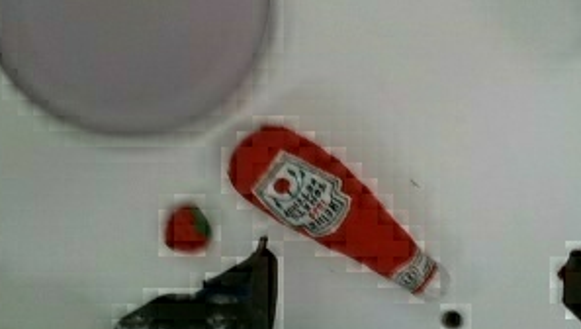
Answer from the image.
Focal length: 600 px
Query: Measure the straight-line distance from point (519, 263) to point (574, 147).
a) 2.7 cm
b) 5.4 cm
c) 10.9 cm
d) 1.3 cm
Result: c
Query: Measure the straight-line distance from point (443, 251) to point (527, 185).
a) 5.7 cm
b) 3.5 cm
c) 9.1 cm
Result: c
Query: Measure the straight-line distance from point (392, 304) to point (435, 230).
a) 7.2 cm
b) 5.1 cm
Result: a
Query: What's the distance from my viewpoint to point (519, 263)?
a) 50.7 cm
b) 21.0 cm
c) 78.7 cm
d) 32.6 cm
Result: a
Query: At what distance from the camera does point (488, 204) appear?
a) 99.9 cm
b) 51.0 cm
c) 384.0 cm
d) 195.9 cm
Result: b
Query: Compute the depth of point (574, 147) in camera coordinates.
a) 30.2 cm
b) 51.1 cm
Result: b
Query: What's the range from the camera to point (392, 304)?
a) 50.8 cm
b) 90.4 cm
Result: a
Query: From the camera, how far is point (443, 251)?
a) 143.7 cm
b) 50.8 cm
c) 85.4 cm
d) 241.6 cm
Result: b
